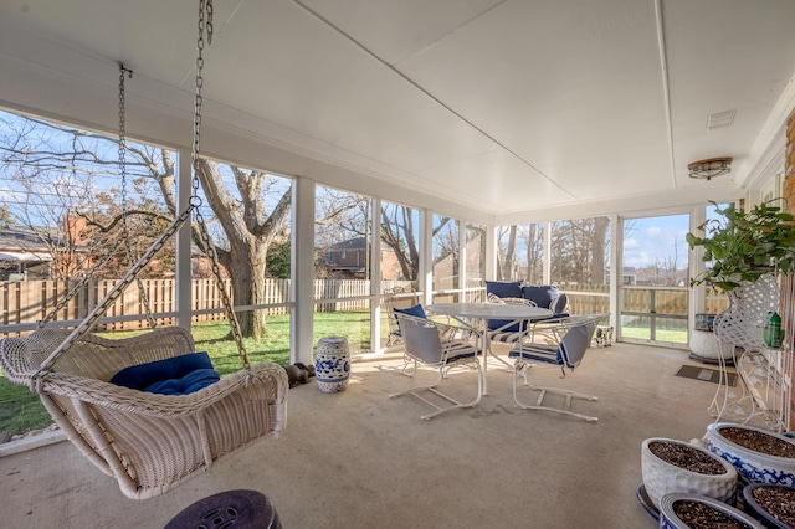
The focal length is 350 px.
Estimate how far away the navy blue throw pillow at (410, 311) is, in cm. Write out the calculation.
Edges: (392, 308), (425, 311)
Real size ≈ 34.1 cm
Apparent size = √((425 - 392)² + (311 - 308)²) = 33 px
Distance from the camera = focal length · real size / apparent size = 350 · 34.1 / 33 = 361.7 cm
